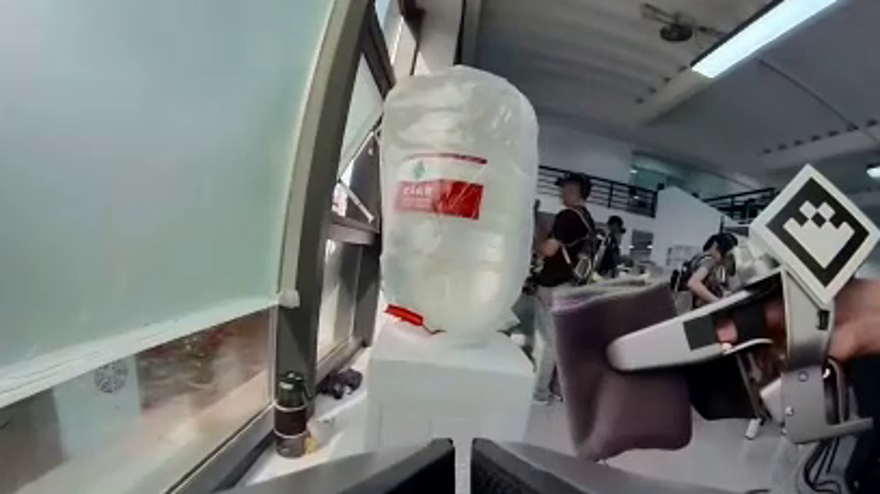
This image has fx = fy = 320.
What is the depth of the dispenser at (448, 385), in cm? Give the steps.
Physical size: about 26.8 cm
Edges: (367, 382), (533, 389)
Size in pixels = sqrt((533 - 367)^2 + (389 - 382)^2) = 166 px
Distance = focal length * physical size / size in pixels = 320 * 26.8 / 166 = 51.7 cm
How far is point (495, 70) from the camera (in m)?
2.859
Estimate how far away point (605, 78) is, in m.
2.650
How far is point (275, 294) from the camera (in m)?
0.942
